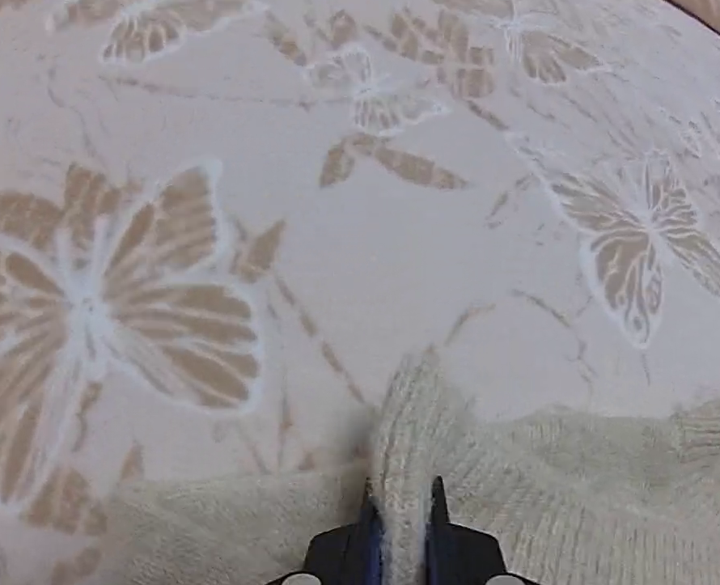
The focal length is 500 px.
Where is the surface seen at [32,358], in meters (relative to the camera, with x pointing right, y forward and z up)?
(-0.108, 0.137, -0.017)

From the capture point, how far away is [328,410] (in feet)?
0.503

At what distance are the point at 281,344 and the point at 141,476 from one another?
6.2 cm

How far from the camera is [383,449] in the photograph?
0.129m

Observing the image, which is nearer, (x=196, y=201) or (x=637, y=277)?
(x=196, y=201)

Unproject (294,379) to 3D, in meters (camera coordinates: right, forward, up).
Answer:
(-0.021, 0.156, -0.027)

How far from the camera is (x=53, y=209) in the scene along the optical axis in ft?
0.546

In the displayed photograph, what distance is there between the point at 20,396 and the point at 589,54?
428 mm

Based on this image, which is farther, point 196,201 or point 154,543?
point 196,201

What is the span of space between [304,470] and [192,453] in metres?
0.034

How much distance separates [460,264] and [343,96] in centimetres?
10.5

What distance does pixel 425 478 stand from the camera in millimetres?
120

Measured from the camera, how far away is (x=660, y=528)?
143 mm

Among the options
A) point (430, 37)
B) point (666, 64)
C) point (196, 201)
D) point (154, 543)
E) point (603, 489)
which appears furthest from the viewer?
point (666, 64)

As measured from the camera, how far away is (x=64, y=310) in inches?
5.85

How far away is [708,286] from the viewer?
0.770ft

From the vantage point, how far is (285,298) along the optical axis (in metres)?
0.170

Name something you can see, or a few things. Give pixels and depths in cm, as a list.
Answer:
- cream knitted sweater (633, 532): 13.9 cm
